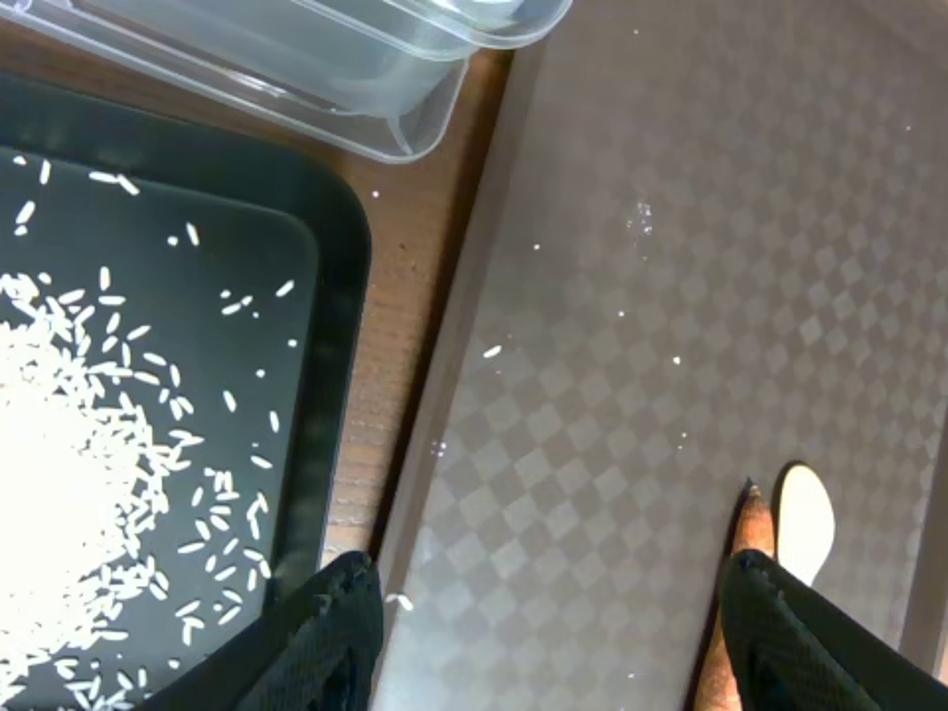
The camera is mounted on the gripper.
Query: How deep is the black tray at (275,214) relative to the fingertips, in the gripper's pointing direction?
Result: 13.2 cm.
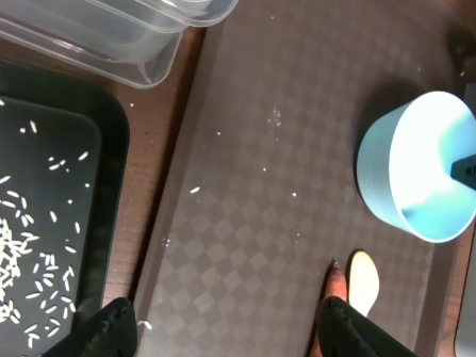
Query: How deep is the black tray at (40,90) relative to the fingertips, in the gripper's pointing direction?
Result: 11.6 cm.
